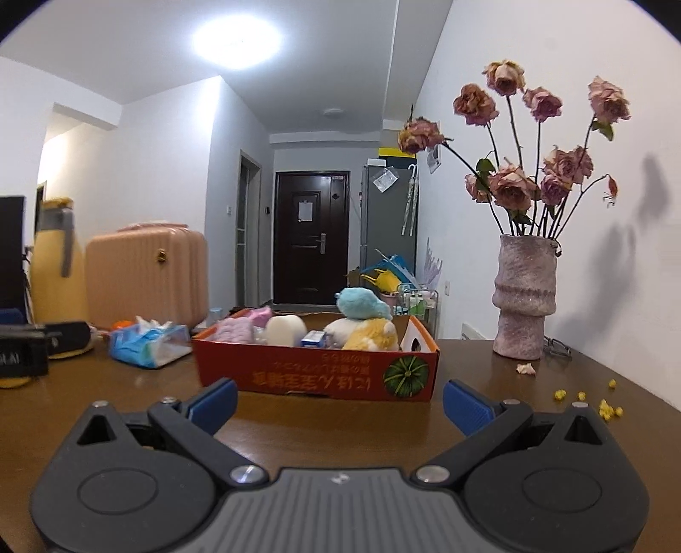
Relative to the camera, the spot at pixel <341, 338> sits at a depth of 0.46 metres.
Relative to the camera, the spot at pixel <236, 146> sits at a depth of 3.24 metres.
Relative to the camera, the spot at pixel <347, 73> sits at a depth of 2.58 metres.
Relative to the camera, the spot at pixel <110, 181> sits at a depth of 2.64 metres.
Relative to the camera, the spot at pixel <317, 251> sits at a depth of 4.95 metres.
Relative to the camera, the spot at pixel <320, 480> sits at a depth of 0.05 metres.
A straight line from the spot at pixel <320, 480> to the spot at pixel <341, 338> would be 0.40 metres long.
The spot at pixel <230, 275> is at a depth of 3.47 metres.
